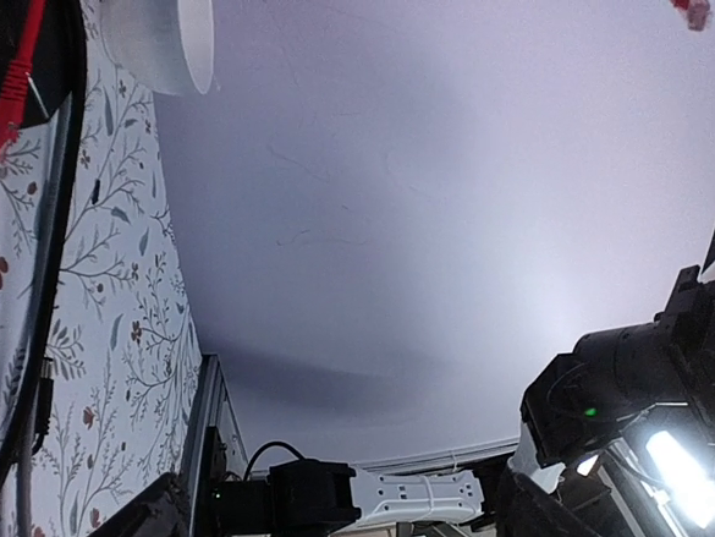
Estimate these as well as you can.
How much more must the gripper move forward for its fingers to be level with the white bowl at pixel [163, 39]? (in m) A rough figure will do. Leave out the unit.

0.18

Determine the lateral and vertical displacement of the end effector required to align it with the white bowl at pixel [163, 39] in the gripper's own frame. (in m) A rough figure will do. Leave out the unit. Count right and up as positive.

[-0.11, 0.13]

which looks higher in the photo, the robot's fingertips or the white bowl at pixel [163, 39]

the white bowl at pixel [163, 39]

